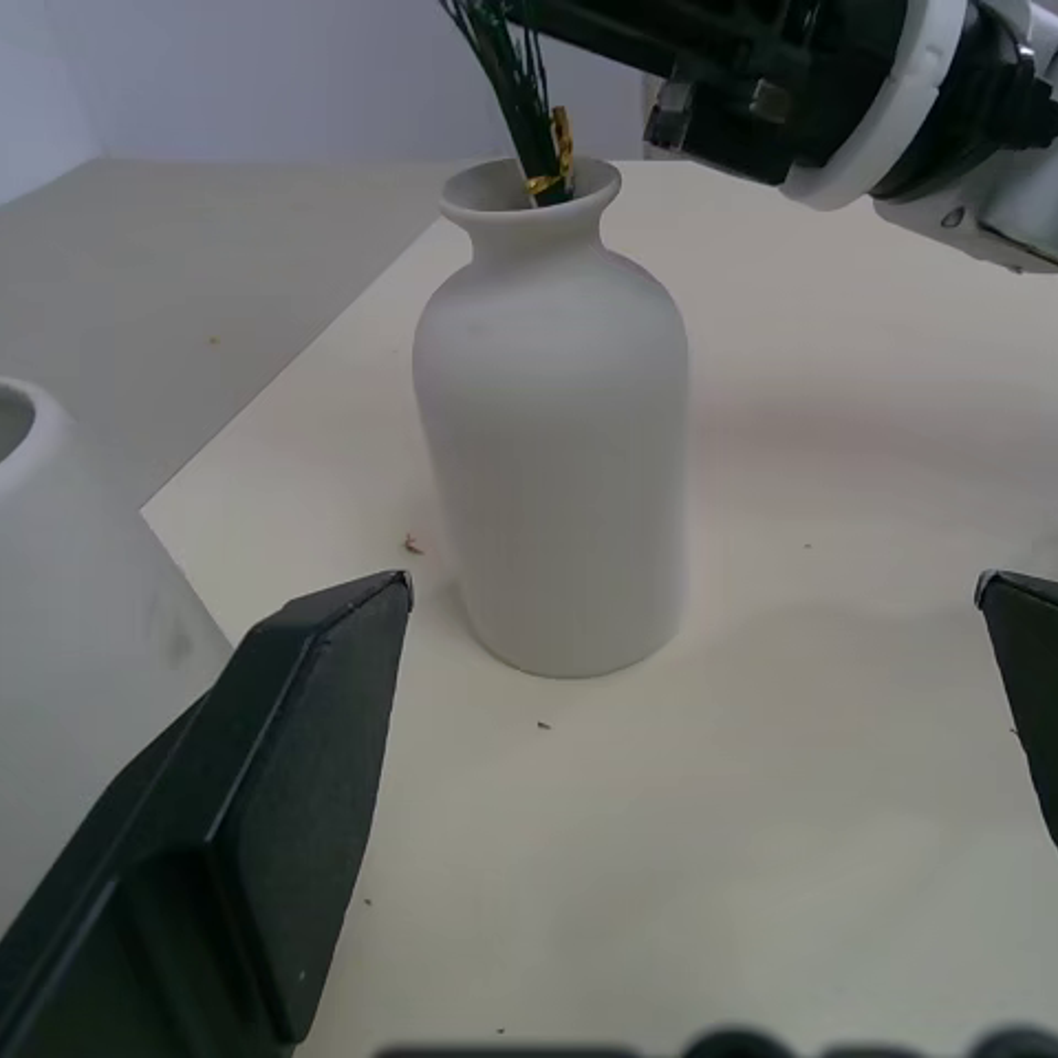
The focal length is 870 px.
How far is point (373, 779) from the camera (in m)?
0.09
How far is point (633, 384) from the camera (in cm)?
22.2
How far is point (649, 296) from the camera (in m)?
0.22
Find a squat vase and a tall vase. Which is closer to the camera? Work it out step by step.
Squat vase: pixel (554, 463), depth ≈ 22.4 cm
Tall vase: pixel (3, 642), depth ≈ 12.5 cm
Comparison: 12.5 < 22.4
Closer: tall vase
